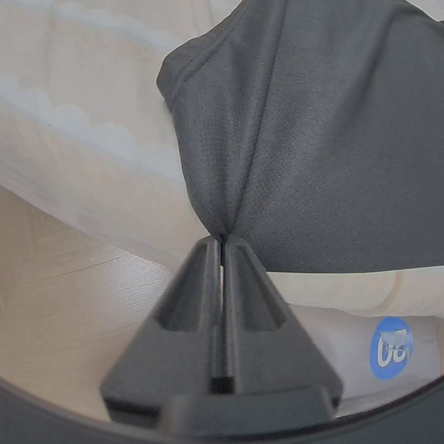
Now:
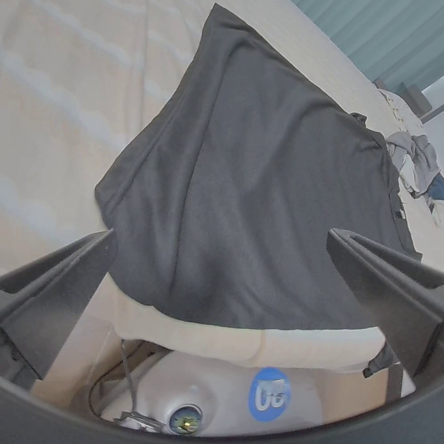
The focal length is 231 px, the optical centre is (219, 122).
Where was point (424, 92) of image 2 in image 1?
out of view
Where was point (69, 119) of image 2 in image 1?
[136, 40]
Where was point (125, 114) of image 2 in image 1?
[196, 28]
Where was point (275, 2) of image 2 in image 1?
out of view
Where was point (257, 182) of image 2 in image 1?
[361, 82]
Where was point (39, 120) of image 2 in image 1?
[104, 46]
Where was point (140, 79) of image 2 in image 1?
out of view
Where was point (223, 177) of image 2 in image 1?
[322, 76]
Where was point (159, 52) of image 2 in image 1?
out of view
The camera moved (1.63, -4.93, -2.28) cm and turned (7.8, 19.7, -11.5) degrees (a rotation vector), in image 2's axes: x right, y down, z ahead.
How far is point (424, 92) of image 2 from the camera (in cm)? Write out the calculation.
Same point in image 1: out of view, so can't triangulate
Depth ≈ 155.9 cm
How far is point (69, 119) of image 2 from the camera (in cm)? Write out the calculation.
Same point in image 1: (136, 40)
Lens distortion: too large to triangulate
Depth ≈ 15.0 cm
